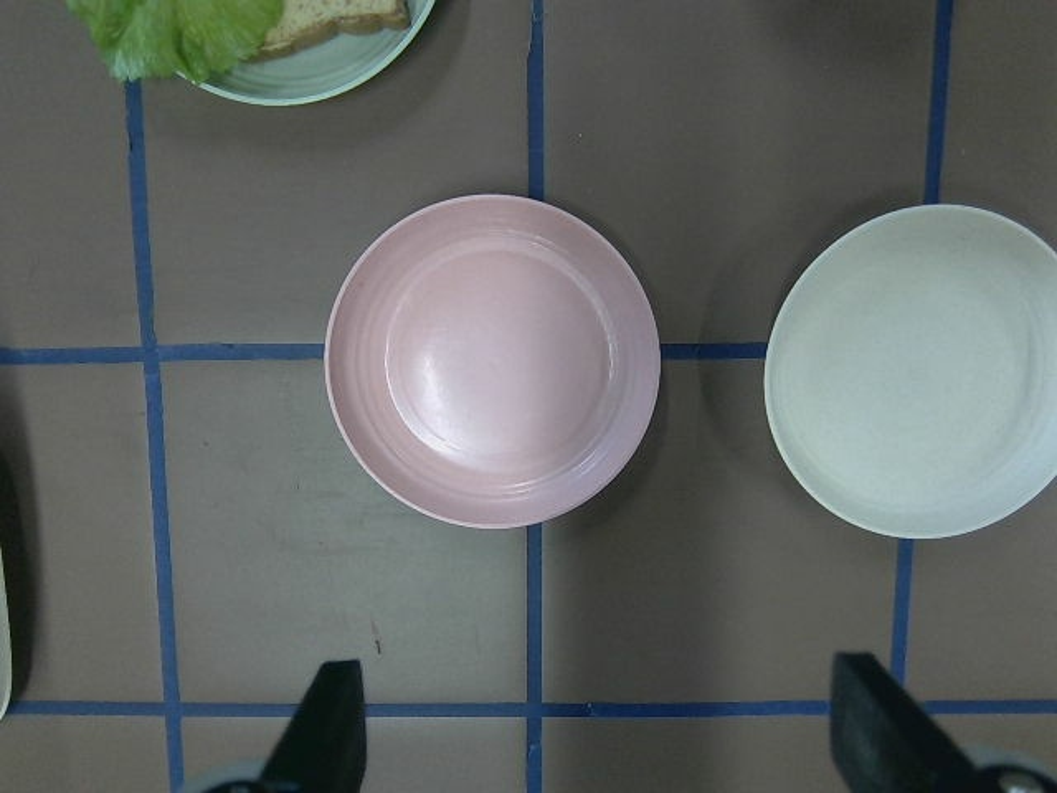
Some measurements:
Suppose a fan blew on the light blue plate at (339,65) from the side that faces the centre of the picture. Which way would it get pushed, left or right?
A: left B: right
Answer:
A: left
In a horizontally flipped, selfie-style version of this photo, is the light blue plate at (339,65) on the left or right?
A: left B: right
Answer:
B: right
